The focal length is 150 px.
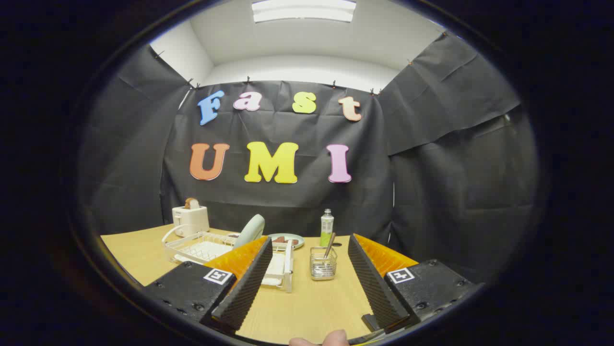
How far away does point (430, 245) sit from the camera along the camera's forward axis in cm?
61.4

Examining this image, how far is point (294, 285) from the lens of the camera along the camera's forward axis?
31.5cm

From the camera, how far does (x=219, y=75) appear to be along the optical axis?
989 millimetres

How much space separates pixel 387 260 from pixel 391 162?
119.9 cm

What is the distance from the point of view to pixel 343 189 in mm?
1061

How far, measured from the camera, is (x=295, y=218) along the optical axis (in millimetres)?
971

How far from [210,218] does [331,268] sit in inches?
34.88

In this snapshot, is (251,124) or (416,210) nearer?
(416,210)

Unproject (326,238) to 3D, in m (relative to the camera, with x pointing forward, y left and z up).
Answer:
(0.676, -0.073, -0.335)

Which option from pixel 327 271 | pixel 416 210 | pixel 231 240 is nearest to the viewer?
pixel 327 271

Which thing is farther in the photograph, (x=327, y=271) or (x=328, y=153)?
(x=328, y=153)

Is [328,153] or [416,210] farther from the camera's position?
[328,153]

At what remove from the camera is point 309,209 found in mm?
998

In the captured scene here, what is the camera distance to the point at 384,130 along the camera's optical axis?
1.17 metres

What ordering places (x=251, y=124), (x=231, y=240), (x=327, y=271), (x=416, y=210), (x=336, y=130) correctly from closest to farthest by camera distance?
1. (x=327, y=271)
2. (x=231, y=240)
3. (x=416, y=210)
4. (x=251, y=124)
5. (x=336, y=130)

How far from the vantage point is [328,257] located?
44.8 cm

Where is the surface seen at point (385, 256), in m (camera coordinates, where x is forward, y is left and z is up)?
(0.093, -0.056, -0.070)

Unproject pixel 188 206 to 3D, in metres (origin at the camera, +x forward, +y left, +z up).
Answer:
(0.578, 0.617, -0.170)

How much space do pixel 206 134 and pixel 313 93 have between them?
937 millimetres

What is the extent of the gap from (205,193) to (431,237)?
147.9 cm

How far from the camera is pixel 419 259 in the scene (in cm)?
64.6

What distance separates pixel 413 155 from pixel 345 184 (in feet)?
1.79

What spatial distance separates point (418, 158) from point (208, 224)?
4.510 ft
